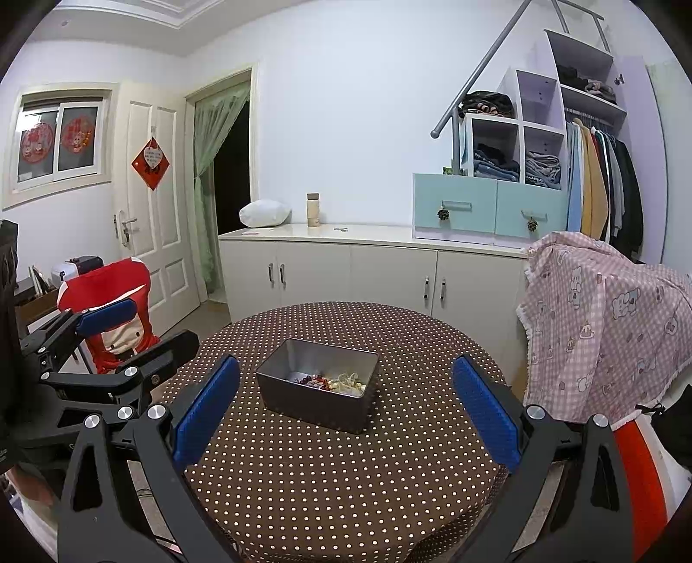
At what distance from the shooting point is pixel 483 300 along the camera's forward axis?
3.361ft

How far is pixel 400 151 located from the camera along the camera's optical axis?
135.7 centimetres

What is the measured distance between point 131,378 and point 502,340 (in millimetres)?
1271

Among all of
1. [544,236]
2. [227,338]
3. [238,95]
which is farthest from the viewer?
[238,95]

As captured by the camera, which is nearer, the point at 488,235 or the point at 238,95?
the point at 488,235

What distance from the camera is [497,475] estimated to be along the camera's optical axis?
0.683 feet

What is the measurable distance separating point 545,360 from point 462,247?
56.5cm

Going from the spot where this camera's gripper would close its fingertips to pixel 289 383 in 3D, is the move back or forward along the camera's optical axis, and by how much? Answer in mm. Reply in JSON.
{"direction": "forward", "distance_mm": 165}

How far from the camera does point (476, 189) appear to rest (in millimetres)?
984

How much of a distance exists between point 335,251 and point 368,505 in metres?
1.040

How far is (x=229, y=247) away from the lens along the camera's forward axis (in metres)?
1.353

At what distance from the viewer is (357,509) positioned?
194 millimetres

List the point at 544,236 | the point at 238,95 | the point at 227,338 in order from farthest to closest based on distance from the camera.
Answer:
1. the point at 238,95
2. the point at 544,236
3. the point at 227,338

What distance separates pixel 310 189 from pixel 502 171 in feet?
3.674

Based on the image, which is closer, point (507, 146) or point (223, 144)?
point (507, 146)

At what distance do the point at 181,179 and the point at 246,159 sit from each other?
1.975 ft

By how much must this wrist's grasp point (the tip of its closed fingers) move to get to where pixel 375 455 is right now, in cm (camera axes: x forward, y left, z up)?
(13.2, -3.3, -16.5)

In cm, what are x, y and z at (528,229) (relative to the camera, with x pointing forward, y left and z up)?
(94.9, -79.5, 22.9)

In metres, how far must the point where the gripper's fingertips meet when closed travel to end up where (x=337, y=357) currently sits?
0.256

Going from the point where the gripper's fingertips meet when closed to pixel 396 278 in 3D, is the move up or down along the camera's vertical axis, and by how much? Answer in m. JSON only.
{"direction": "up", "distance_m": 0.050}

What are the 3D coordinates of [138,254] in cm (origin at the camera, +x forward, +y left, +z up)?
(147.2, 147.9, 19.2)

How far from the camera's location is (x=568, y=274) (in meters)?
0.675

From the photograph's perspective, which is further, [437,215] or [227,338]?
[437,215]

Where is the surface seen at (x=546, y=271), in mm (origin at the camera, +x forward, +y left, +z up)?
(842, -793, 42)

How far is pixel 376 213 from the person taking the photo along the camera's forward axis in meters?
1.521

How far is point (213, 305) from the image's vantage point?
2273 millimetres

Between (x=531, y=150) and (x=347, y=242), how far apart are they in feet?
3.375
